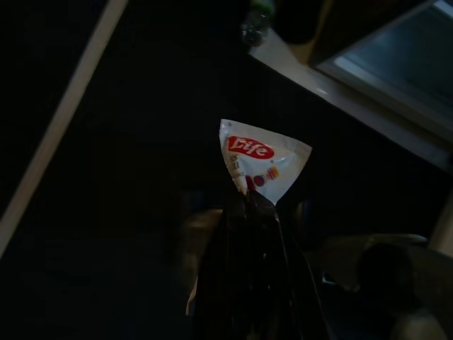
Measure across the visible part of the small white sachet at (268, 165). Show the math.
Physical size ≈ 3.6 cm
Opposite edges: (221, 149), (298, 176)
Size in the image = √((298 - 221)² + (176 - 149)²) = 82 px
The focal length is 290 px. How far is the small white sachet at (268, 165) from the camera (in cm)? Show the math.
Depth = focal length · physical size / size in the image = 290 · 3.6 / 82 = 12.7 cm
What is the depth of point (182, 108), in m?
0.556
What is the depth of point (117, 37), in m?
0.529
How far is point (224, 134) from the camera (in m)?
0.133
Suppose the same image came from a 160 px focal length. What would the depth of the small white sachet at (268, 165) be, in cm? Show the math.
Depth = focal length · physical size / size in the image = 160 · 3.6 / 82 = 7.0 cm
